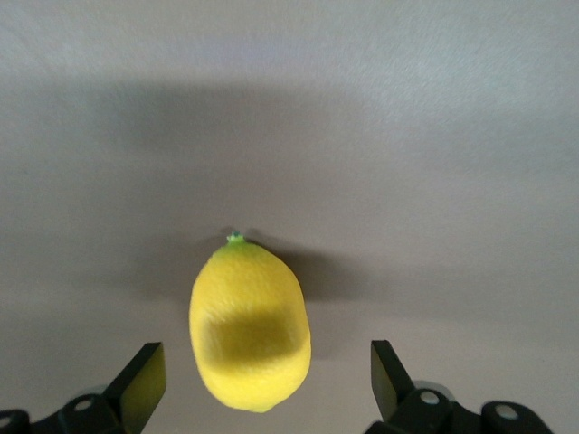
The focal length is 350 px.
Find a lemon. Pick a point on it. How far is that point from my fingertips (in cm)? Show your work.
Where the fingertips would meet: pixel (268, 345), depth ≈ 16.4 cm
Lemon: pixel (248, 318), depth ≈ 16.9 cm
Ahead = object depth - fingertip depth = 16.9 - 16.4 = 0.5 cm
Right of the fingertips ≈ -1.0 cm
Down from the fingertips ≈ -1.1 cm
Straight-line distance = √(ahead² + right² + down²) = √(0.5² + (-1.0)² + (-1.1)²) = 1.6 cm
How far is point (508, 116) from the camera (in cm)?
17.5
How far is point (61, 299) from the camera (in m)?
0.226
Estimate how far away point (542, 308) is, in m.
0.213
